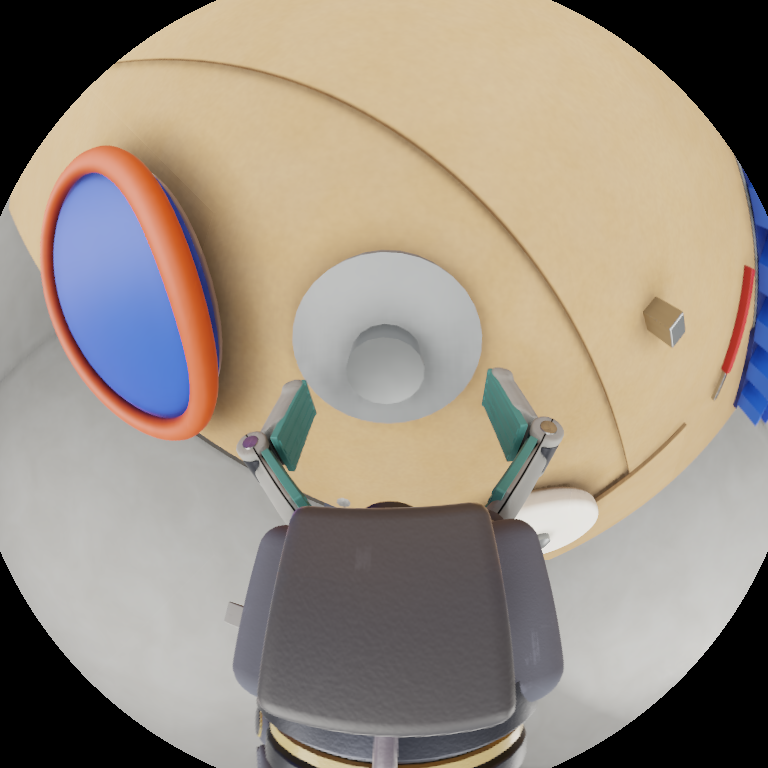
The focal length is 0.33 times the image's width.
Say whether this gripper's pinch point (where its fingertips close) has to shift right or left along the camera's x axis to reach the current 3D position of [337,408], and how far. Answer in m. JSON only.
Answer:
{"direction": "left", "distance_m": 0.041}

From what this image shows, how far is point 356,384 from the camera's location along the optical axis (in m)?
0.139

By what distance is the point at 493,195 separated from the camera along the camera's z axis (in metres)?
0.102

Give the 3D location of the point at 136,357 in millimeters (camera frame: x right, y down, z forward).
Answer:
(-207, -22, 138)

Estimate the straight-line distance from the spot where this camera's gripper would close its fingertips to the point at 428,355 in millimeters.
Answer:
30

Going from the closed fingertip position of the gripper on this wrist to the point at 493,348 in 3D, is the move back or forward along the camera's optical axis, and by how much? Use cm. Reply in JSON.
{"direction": "forward", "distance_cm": 2.9}

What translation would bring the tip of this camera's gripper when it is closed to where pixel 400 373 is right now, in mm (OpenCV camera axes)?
(1, -9, -3)

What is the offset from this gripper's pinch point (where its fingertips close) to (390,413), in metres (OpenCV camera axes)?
(-0.003, 0.017, 0.038)

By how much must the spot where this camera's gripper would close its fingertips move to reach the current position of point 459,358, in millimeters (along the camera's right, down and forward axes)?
(38, -19, 11)

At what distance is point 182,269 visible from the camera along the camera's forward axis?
95 mm

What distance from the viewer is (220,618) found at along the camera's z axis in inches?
30.76

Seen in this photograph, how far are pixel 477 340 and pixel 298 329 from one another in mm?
109

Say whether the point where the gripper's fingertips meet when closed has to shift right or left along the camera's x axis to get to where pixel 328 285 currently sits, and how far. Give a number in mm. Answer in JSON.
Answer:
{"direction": "left", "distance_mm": 38}

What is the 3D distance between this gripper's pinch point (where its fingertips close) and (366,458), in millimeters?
125

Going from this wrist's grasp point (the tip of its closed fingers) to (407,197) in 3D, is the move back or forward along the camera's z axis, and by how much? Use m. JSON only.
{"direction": "back", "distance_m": 0.023}

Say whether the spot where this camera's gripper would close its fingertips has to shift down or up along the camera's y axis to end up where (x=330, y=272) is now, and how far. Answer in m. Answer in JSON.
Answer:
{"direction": "up", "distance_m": 0.064}

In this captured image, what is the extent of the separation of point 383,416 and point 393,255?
0.108m

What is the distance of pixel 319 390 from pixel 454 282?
111 millimetres

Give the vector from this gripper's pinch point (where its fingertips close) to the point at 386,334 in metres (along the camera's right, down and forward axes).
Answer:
(-0.006, -0.029, -0.011)

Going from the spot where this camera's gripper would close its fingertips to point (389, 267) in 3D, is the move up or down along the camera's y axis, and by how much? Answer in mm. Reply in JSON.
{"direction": "up", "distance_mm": 64}
